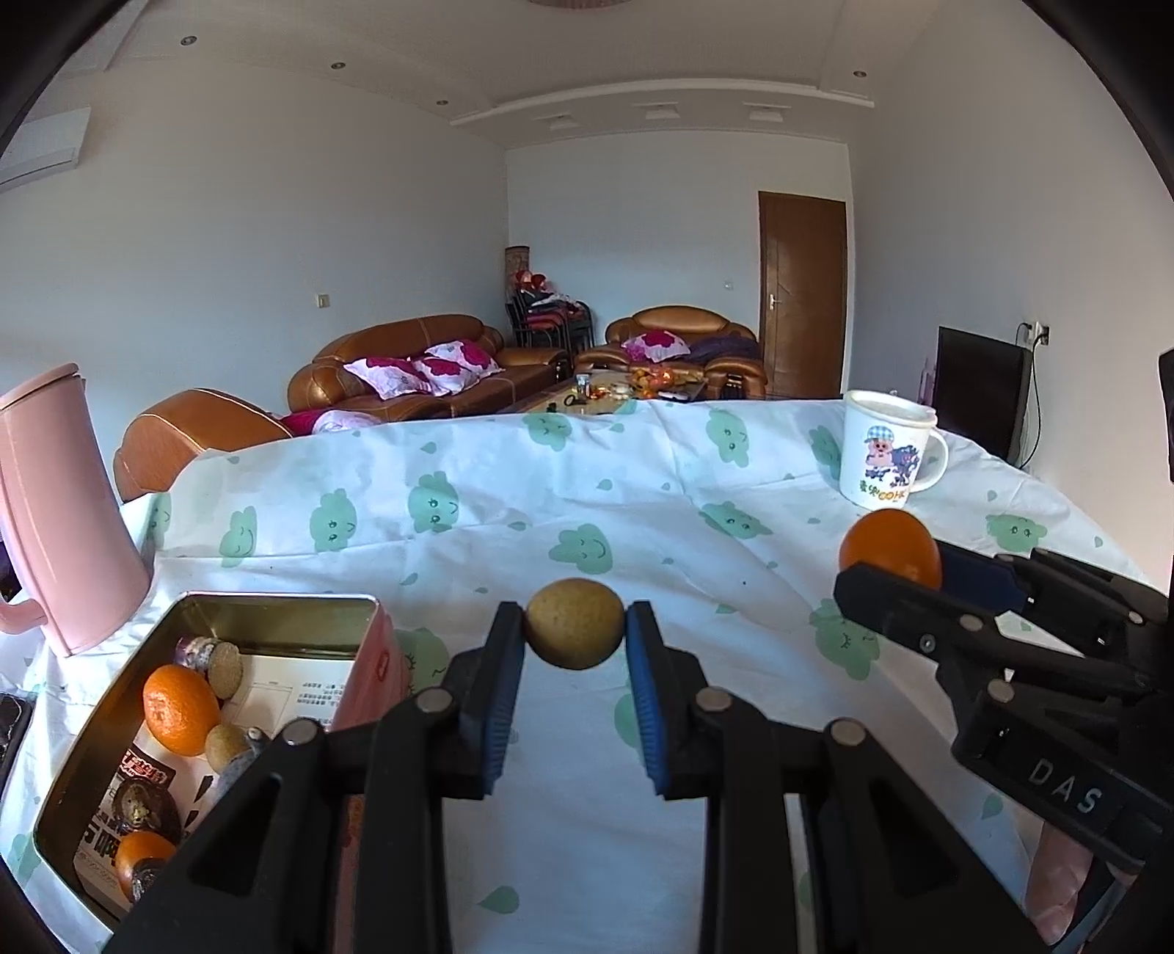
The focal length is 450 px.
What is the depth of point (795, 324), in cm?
374.3
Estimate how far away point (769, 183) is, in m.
3.205
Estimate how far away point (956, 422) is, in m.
1.463
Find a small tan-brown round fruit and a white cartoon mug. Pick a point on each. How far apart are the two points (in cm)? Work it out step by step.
Small tan-brown round fruit: pixel (572, 617), depth: about 11.0 cm
White cartoon mug: pixel (886, 465), depth: about 32.8 cm
Offset in the image plane: about 28.5 cm
Depth offset = 32.8 - 11.0 = 21.8 cm
Straight-line distance = sqrt(offset in the image plane^2 + depth offset^2) = sqrt(28.5^2 + 21.8^2) = 35.9 cm
